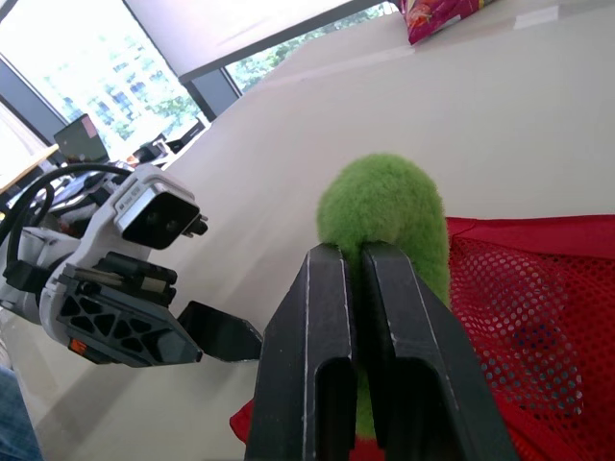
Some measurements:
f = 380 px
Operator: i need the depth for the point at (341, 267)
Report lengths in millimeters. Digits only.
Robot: 77
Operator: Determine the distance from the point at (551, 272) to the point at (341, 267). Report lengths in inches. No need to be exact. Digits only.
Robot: 6
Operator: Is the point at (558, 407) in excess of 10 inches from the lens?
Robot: No.
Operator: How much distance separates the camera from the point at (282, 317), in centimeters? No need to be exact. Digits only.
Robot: 7
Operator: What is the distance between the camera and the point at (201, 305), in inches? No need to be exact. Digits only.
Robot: 10
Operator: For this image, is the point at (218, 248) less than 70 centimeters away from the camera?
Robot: Yes.
